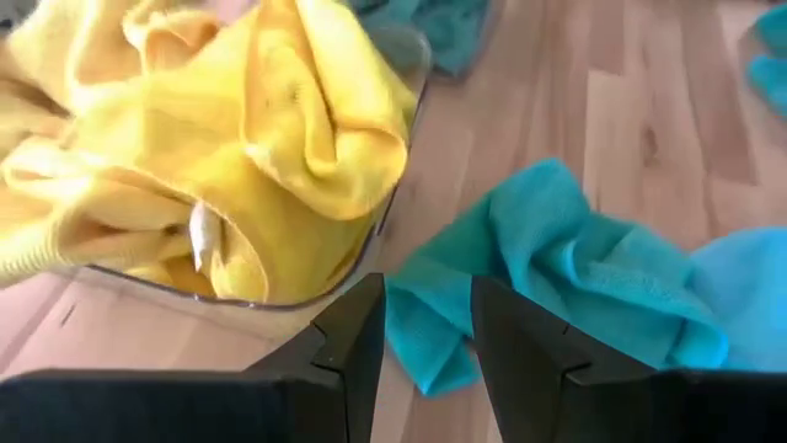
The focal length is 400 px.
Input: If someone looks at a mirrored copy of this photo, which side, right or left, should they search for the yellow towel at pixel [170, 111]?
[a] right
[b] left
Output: a
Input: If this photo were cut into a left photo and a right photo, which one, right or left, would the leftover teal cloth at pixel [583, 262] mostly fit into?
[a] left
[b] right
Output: b
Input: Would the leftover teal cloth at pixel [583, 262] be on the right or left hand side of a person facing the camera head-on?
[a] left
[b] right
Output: a
